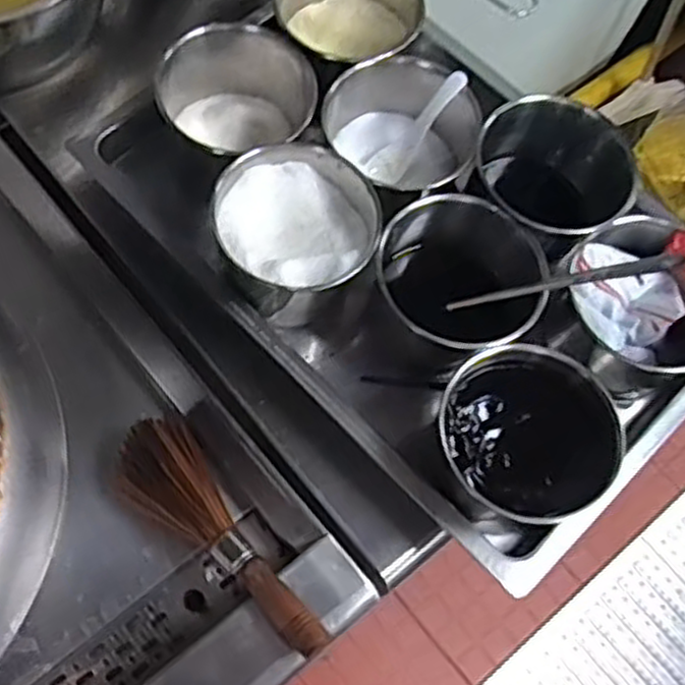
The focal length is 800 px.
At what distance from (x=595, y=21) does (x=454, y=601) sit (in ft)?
3.499

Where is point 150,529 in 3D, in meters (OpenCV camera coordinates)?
(-0.188, 0.184, 0.759)

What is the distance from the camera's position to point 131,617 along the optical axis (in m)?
0.722

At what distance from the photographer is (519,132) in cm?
80.7

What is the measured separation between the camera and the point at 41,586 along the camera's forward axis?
0.719 meters

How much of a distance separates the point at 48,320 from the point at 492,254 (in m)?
0.451

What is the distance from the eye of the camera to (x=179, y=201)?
0.816m

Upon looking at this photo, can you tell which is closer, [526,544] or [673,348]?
[526,544]

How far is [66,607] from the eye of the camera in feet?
2.347

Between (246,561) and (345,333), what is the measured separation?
0.272 m

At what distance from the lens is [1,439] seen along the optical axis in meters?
0.678

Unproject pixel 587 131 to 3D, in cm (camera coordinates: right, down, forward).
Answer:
(23.3, -20.1, 80.8)

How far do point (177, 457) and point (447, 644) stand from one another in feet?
3.081

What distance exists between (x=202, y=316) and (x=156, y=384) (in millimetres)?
85

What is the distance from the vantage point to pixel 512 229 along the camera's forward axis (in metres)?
0.765

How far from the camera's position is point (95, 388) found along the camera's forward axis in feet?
2.594

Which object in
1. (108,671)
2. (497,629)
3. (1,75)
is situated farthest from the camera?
(497,629)

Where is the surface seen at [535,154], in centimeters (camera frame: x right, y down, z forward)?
(19.3, -18.9, 84.0)

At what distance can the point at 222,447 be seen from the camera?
0.770 meters

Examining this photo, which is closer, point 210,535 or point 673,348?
point 210,535

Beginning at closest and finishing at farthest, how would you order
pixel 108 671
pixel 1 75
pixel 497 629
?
pixel 108 671
pixel 1 75
pixel 497 629

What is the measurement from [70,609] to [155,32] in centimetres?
66.6

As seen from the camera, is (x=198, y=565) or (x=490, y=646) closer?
(x=198, y=565)
